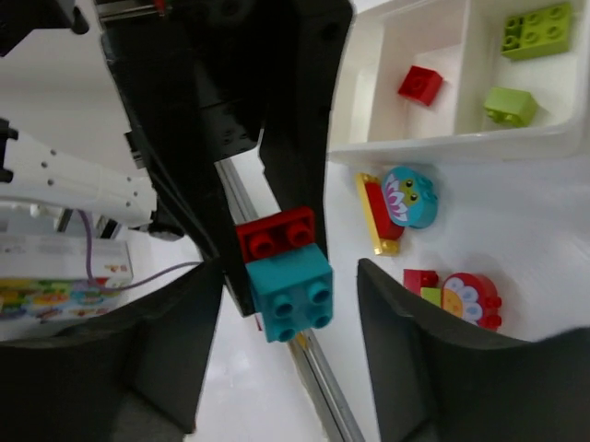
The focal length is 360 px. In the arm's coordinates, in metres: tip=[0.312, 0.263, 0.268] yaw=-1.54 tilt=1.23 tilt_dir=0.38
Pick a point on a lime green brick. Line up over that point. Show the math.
Lime green brick: at (536, 34)
Where the gripper would land: (288, 264)
Error right in the image ≈ 0.068 m
Error up in the image ≈ 0.200 m
Image right, in the arm's axes = (cos(yaw), sin(yaw)) = (cos(-1.54), sin(-1.54)) = (0.031, -1.000)
Image up, in the arm's axes = (-sin(yaw), cos(yaw)) = (1.000, 0.031)
Move = error right · image right + error up · image up = 0.068 · (0.031, -1.000) + 0.200 · (1.000, 0.031) = (0.202, -0.062) m
Goal = tip + move = (0.312, 0.263) + (0.202, -0.062) = (0.514, 0.201) m
Distance to move = √(0.202² + (-0.062)²) = 0.211 m
Lined up before the move (within 0.02 m)? 0.211 ≥ 0.02, so no
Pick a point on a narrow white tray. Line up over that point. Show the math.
Narrow white tray: at (452, 37)
Where the gripper would land: (288, 264)
Error right in the image ≈ -0.001 m
Error up in the image ≈ 0.241 m
Image right, in the arm's axes = (cos(yaw), sin(yaw)) = (cos(-1.54), sin(-1.54)) = (0.031, -1.000)
Image up, in the arm's axes = (-sin(yaw), cos(yaw)) = (1.000, 0.031)
Move = error right · image right + error up · image up = -0.001 · (0.031, -1.000) + 0.241 · (1.000, 0.031) = (0.241, 0.008) m
Goal = tip + move = (0.312, 0.263) + (0.241, 0.008) = (0.553, 0.271) m
Distance to move = √(0.241² + 0.008²) = 0.241 m
Lined up before the move (within 0.02 m)? 0.241 ≥ 0.02, so no
